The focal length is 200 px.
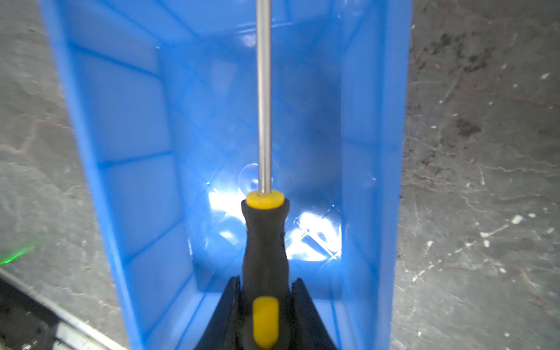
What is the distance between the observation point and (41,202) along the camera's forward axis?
0.178m

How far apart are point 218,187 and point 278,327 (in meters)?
0.098

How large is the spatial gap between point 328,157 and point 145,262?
5.02 inches

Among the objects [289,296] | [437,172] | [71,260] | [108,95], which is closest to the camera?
[289,296]

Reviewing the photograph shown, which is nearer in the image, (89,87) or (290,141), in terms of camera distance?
(89,87)

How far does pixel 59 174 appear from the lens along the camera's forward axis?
168mm

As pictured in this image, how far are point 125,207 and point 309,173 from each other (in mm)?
109

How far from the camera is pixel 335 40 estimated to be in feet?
0.369

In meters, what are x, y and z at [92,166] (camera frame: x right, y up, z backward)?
(-0.082, 0.003, -0.091)

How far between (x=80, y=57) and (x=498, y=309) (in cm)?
27.6

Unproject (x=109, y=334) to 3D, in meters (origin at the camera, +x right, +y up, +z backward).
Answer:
(-0.165, -0.156, -0.202)

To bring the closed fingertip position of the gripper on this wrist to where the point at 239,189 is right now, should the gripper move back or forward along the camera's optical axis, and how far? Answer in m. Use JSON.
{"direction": "forward", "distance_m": 0.048}

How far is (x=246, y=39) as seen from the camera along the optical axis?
12.0 cm

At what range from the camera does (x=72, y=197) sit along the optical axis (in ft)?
0.561

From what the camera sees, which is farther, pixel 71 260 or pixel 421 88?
pixel 71 260

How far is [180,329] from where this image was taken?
0.479 ft

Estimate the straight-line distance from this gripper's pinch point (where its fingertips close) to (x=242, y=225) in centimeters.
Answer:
6.0

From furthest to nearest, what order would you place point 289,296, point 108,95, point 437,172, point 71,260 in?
point 71,260, point 437,172, point 108,95, point 289,296

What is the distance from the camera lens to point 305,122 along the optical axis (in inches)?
4.91

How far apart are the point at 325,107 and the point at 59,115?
0.203m

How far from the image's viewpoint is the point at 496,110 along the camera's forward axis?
0.109 meters

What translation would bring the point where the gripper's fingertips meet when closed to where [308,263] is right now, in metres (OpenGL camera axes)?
(0.030, -0.012, -0.053)

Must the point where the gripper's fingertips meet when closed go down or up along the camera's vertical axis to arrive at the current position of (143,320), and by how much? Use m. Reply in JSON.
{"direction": "down", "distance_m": 0.031}

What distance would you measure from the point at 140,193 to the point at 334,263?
13.6 cm

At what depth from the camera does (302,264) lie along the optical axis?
0.485 feet

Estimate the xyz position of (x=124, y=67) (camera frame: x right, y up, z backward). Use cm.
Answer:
(-7.7, 5.3, -10.5)

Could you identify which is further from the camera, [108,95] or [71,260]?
[71,260]
